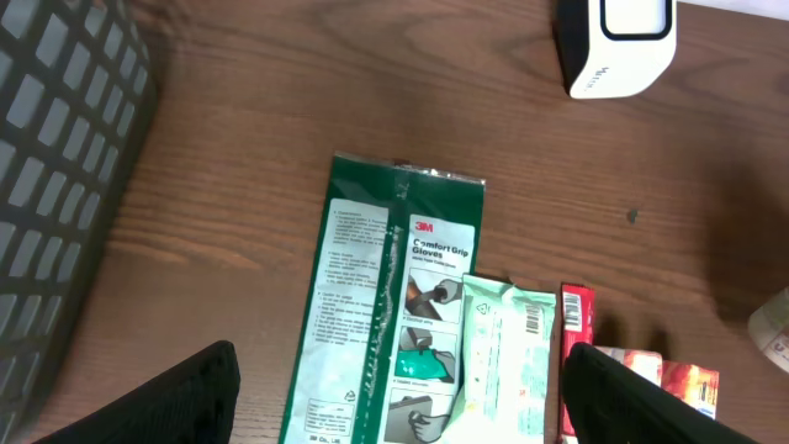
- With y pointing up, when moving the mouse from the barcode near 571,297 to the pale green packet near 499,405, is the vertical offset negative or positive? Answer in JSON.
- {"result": "negative"}
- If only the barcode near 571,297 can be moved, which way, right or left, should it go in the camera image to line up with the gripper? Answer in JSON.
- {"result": "left"}
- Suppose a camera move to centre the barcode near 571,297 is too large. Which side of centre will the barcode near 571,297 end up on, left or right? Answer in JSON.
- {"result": "left"}
